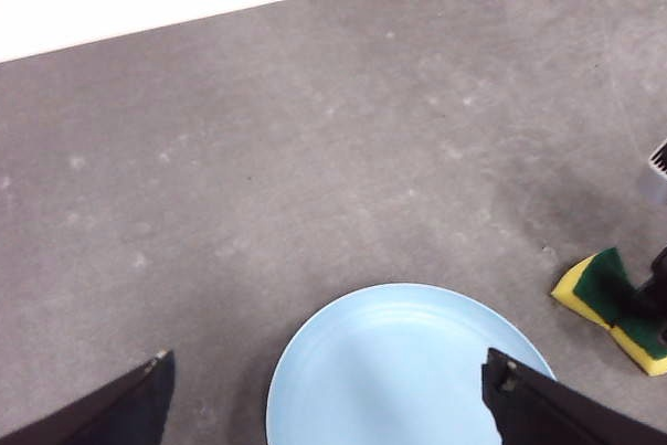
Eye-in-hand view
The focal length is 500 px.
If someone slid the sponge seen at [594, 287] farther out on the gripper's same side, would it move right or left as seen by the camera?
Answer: right
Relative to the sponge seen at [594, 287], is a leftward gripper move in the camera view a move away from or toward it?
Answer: away from
